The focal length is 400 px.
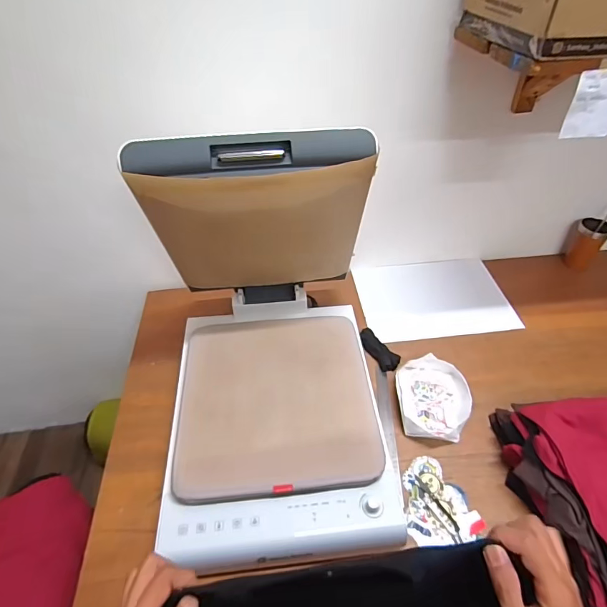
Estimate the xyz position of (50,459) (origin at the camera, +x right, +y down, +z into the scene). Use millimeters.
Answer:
(-1058, 650, 1719)

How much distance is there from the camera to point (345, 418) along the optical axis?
781mm

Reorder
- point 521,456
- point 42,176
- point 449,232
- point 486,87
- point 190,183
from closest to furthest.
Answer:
1. point 190,183
2. point 521,456
3. point 486,87
4. point 449,232
5. point 42,176

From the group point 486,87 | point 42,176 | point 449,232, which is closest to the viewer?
point 486,87

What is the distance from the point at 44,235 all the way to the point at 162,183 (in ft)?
4.512

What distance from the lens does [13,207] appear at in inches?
64.93

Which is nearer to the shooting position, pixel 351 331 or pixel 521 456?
pixel 521 456

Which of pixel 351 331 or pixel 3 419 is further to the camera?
pixel 3 419

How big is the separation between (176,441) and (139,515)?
17.0cm

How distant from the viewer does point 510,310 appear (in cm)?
114.1

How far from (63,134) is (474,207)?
5.311ft

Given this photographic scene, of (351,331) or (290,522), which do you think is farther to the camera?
(351,331)

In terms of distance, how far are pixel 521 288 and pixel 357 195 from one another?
38.60 inches

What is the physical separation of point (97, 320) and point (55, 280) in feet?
0.804

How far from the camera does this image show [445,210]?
4.511 ft

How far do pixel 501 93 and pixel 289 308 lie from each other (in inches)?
34.29

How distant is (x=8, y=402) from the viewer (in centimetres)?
180.7

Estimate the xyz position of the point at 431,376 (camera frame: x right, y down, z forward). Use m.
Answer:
(0.309, 0.174, 0.973)

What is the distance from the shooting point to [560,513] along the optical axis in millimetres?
677

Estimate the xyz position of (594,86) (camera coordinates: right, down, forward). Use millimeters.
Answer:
(455, -339, 617)

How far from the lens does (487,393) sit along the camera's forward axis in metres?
0.968

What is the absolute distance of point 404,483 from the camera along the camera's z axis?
823 mm

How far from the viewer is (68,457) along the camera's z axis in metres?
1.694
